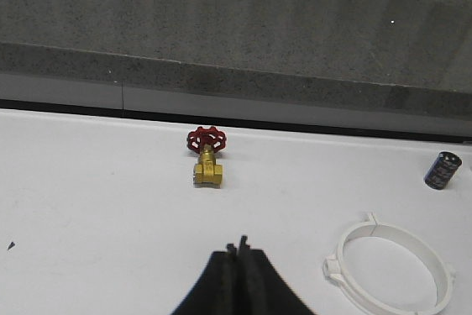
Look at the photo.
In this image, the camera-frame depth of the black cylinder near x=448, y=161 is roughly 55.5 centimeters.
